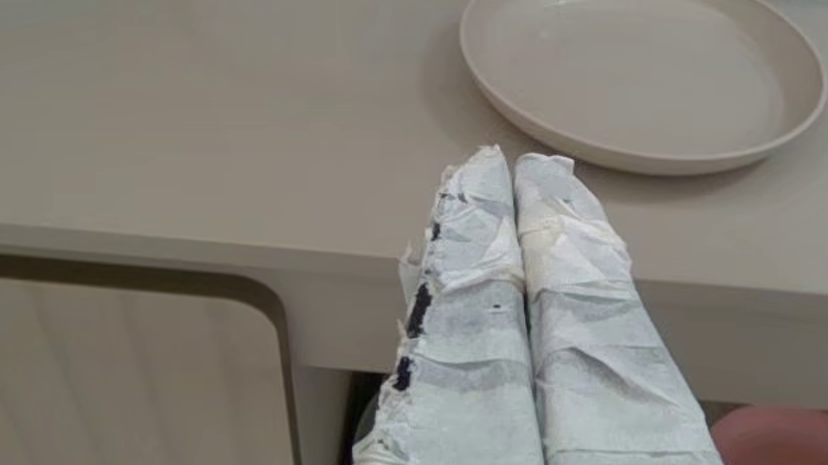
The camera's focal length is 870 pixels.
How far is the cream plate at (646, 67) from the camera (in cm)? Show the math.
Physical size ≈ 19.5 cm
Endpoints: (461, 28), (824, 105)
Apparent size = √((824 - 461)² + (105 - 28)²) = 371 px
Distance from the camera = focal length · physical size / apparent size = 870 · 19.5 / 371 = 45.7 cm
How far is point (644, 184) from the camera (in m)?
0.429
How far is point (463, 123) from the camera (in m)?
0.454
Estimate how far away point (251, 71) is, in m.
0.477
